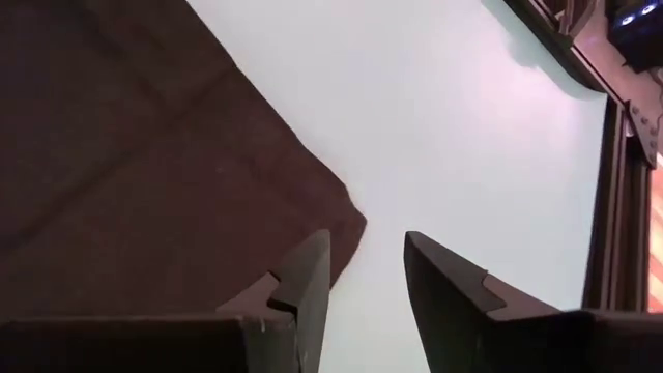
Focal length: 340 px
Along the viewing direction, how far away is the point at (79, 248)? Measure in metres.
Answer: 0.131 m
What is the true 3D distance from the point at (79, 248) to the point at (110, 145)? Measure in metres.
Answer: 0.044 m
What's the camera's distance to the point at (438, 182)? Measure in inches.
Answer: 9.3 in
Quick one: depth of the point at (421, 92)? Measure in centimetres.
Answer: 24.6 cm
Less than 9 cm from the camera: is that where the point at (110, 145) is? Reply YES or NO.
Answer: NO
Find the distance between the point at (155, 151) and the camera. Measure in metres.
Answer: 0.153 m
